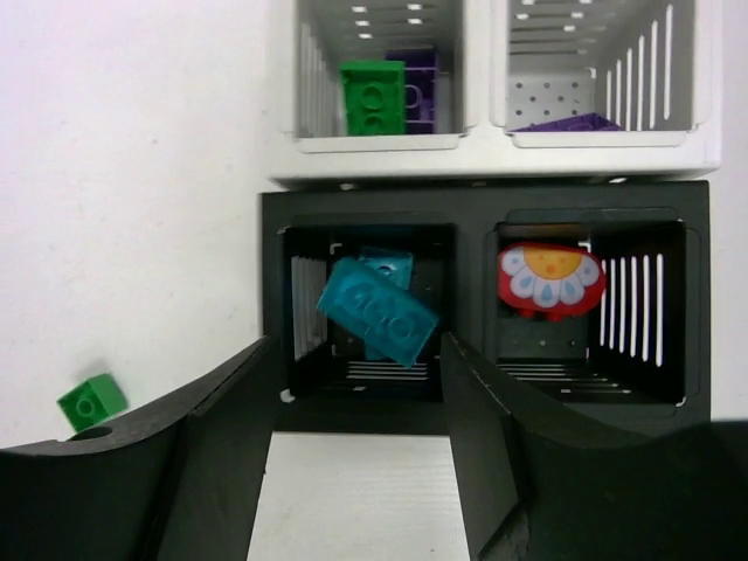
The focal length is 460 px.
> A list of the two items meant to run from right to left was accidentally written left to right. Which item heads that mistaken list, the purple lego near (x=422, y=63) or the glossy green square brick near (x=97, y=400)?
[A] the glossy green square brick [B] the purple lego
[A]
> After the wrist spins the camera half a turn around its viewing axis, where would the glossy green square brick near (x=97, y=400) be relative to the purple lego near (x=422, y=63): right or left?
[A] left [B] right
[B]
